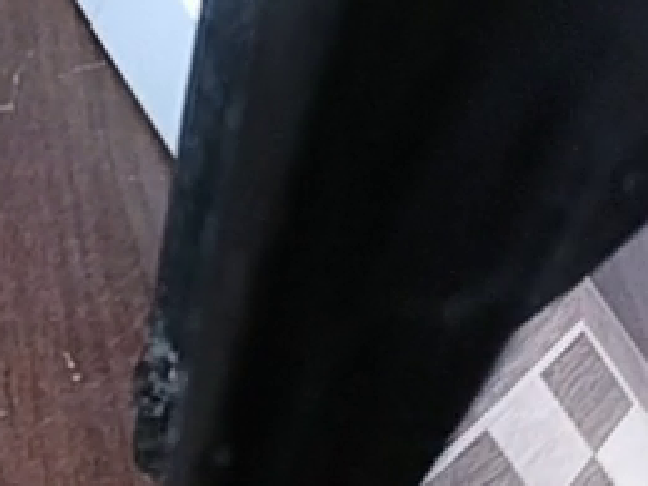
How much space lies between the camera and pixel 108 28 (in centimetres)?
24.4

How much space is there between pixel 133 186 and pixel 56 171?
0.02 m

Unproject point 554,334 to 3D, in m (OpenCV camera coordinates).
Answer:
(0.071, 0.028, 0.257)

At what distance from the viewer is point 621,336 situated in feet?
0.90

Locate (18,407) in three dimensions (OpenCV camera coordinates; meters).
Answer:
(-0.069, 0.038, 0.184)

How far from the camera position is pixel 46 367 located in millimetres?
192

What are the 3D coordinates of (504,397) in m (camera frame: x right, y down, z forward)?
(0.051, 0.043, 0.232)

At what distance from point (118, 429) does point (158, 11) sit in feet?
0.37

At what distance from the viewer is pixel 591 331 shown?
10.56 inches

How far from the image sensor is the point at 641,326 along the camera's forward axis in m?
0.33

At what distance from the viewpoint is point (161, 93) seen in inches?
9.32

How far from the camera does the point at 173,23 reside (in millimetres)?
224

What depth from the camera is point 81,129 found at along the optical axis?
0.23 m

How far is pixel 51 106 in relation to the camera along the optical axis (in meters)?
0.23
